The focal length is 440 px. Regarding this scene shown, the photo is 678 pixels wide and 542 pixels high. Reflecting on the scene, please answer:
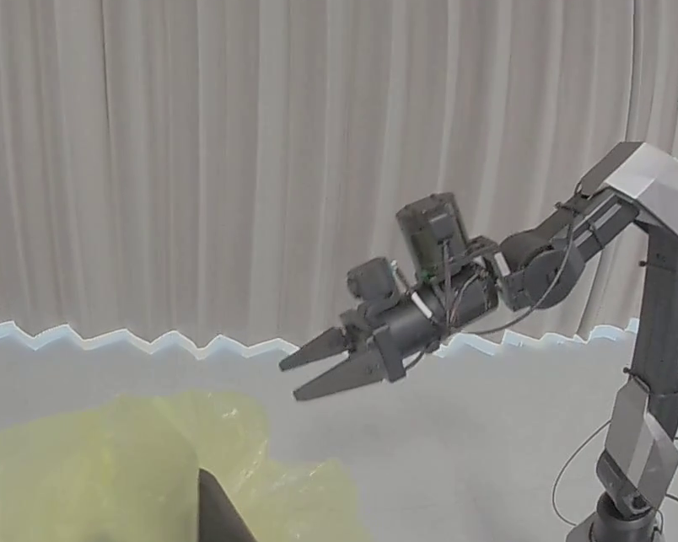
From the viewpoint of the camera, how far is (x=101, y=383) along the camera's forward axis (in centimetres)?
123.3

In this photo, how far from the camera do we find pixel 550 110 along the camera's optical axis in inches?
59.39

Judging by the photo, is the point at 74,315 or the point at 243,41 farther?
the point at 74,315

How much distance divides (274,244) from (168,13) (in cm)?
80.0

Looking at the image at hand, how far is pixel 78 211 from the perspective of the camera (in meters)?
1.205

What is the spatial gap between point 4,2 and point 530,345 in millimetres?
2322

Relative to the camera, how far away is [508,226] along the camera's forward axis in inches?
64.72

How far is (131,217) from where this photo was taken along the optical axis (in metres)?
1.283

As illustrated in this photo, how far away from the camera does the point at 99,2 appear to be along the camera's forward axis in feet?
3.354

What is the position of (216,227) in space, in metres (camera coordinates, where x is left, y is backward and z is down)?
(0.387, -1.373, -0.141)

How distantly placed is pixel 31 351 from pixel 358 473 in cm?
117.4

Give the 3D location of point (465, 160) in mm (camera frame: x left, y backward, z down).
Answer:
(-439, -1515, -358)

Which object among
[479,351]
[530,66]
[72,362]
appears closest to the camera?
[72,362]

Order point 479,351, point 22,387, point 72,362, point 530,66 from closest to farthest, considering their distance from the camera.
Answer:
1. point 22,387
2. point 72,362
3. point 530,66
4. point 479,351

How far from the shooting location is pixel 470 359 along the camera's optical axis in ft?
5.759

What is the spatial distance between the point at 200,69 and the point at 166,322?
34.94 inches

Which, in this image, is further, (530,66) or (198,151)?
(530,66)

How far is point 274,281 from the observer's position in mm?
1503

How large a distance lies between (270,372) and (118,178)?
2.717 ft

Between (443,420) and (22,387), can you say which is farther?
(443,420)

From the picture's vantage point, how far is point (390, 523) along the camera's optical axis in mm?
1017

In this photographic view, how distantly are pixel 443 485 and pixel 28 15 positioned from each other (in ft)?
5.951

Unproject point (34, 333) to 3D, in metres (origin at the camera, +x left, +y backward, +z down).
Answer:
(1.067, -1.304, 0.249)
